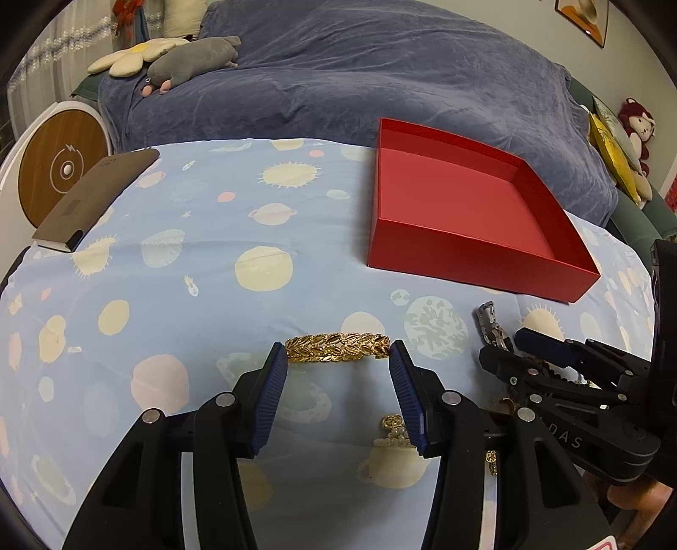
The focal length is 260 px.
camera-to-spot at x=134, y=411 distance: 115 mm
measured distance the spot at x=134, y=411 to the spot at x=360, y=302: 178 mm
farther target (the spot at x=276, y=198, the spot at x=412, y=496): The spot at x=276, y=198
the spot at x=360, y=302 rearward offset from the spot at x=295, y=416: 51 mm
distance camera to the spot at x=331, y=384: 148 mm
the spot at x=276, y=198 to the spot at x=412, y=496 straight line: 269 mm
